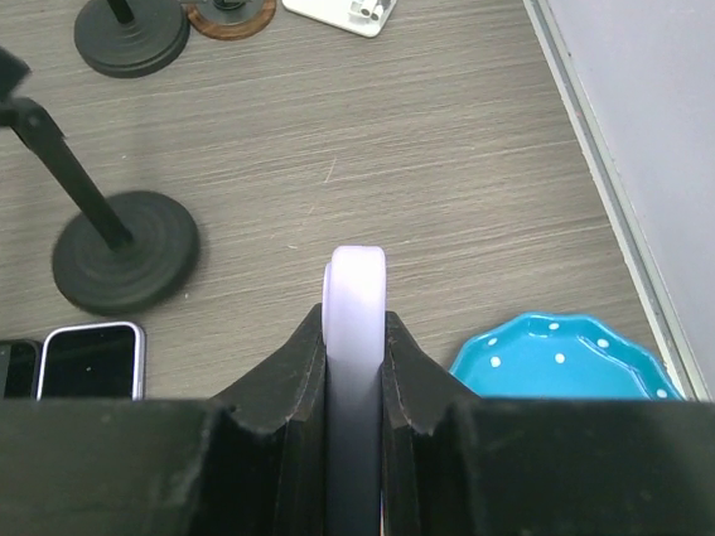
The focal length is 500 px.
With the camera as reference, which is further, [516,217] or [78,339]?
[516,217]

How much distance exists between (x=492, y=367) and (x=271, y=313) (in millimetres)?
179

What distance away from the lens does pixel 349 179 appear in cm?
44.4

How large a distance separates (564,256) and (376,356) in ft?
1.177

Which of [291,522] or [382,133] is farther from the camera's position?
[382,133]

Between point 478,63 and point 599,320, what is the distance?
275 millimetres

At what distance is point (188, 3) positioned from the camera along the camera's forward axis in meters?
0.500

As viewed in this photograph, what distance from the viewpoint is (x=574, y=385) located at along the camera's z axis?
37.3 centimetres

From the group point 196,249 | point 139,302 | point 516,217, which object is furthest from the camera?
point 516,217

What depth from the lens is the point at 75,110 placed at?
0.469m

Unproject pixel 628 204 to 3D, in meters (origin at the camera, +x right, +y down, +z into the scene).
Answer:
(0.258, -0.060, 0.462)

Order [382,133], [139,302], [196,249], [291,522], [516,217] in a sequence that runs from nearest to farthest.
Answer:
[291,522], [139,302], [196,249], [516,217], [382,133]

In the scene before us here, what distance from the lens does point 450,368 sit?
0.362 m

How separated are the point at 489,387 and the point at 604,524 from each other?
36.2 cm

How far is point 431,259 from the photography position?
16.44 inches

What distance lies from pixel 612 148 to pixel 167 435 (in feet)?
1.799

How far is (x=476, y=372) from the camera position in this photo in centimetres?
37.5

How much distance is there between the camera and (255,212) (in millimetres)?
432

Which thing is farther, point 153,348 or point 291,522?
point 153,348

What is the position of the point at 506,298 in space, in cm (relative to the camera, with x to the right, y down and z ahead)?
(12.3, 2.5, 40.7)

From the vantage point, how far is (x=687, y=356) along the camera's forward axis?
0.407 metres

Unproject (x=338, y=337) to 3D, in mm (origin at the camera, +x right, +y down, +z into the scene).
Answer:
(-4, 15, 106)

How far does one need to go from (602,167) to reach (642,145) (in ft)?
0.127
